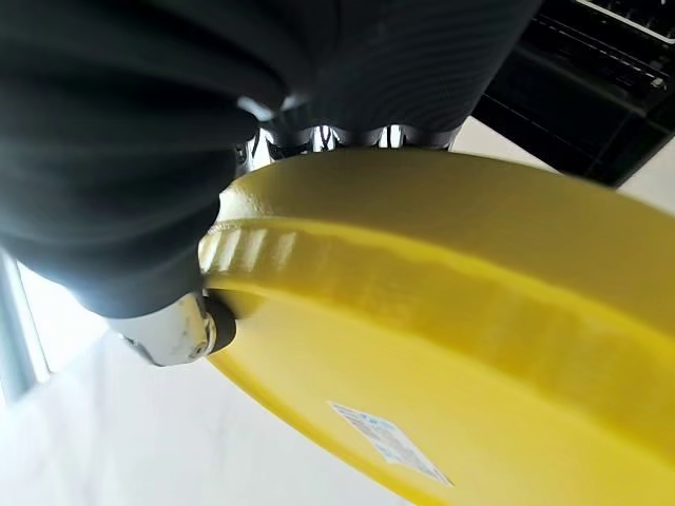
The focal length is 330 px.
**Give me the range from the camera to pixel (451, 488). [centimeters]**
Approximately 19.9 centimeters.

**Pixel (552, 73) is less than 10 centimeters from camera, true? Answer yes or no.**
No.

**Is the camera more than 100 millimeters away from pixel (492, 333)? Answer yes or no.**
No.

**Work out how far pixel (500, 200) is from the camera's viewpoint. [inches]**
Approximately 2.6 inches.

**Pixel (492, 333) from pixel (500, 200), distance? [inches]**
Approximately 1.0 inches.

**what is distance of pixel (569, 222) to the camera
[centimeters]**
Approximately 5.7 centimeters.

